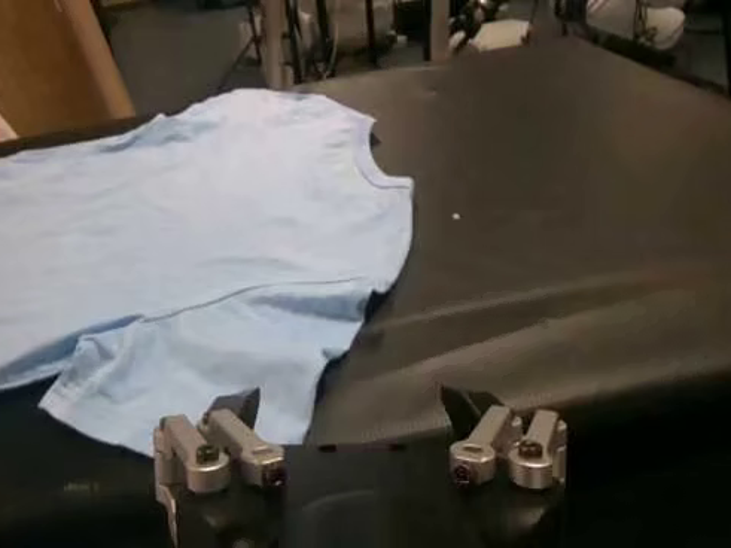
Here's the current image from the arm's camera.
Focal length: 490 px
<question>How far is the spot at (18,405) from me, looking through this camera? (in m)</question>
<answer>0.267 metres.</answer>
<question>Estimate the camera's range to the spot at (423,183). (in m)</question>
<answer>0.439 metres.</answer>
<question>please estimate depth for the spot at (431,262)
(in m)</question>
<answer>0.350 metres.</answer>
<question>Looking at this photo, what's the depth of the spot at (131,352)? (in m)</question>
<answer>0.285 metres.</answer>
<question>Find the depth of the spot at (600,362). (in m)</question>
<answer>0.273 metres.</answer>
